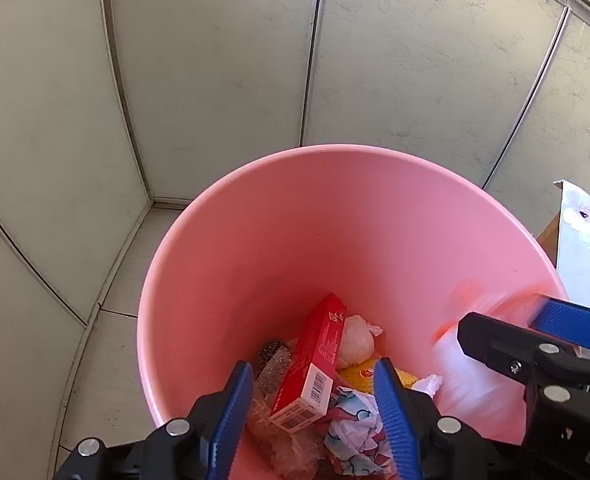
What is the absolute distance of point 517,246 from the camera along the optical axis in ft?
0.535

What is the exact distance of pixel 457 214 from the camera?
0.194 meters

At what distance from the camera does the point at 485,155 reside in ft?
1.738

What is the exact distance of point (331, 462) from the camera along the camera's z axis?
188mm

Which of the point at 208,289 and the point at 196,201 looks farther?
the point at 208,289

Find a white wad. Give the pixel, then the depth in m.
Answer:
[356,342], 0.289 m

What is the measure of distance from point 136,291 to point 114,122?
1.208 ft

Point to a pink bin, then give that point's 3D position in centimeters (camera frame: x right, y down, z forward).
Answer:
(195, 226), at (-4.9, -0.8, 15.1)

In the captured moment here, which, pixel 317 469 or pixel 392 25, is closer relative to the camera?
pixel 317 469

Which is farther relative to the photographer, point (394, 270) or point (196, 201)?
point (394, 270)

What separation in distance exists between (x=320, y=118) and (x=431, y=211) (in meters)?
0.403

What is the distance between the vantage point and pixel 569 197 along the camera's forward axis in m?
0.212

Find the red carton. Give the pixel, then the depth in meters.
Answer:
(319, 345), 0.233 meters

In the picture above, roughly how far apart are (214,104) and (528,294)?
1.876ft

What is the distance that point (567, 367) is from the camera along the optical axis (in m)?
0.055

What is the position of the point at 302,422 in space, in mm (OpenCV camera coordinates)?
(4, 124, 189)

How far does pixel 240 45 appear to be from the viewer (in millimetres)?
456

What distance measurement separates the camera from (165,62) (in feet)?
1.579

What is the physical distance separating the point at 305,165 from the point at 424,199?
0.084 metres

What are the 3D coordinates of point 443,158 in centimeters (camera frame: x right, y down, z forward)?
(28.8, -17.0, 56.0)
